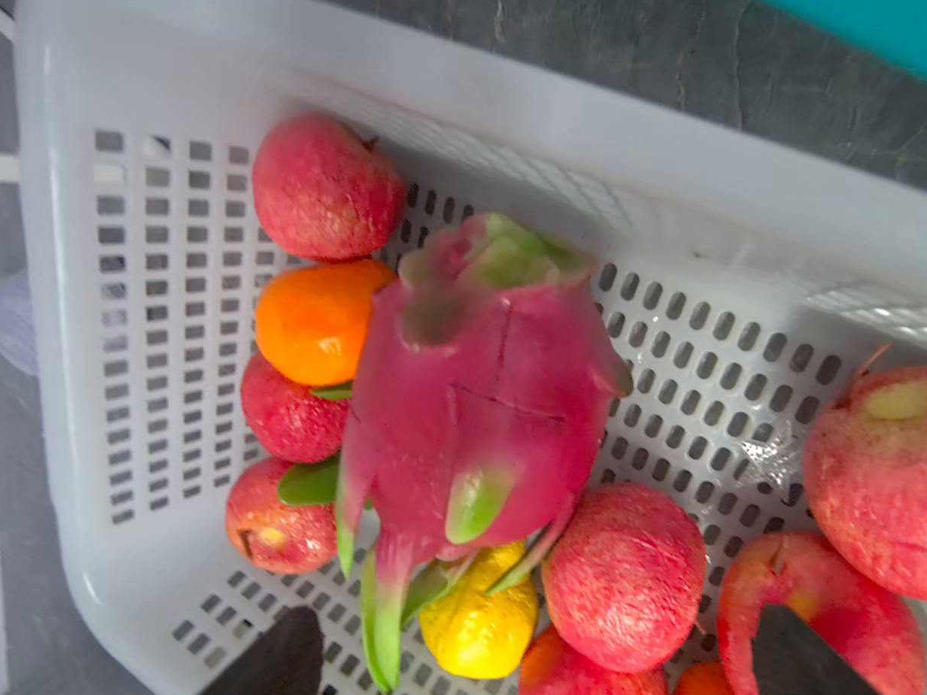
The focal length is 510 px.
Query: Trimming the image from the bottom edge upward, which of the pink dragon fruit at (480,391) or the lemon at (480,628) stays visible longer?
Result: the pink dragon fruit
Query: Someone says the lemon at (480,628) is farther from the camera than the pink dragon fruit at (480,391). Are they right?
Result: yes
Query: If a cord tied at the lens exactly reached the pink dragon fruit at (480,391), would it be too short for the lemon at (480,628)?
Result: yes
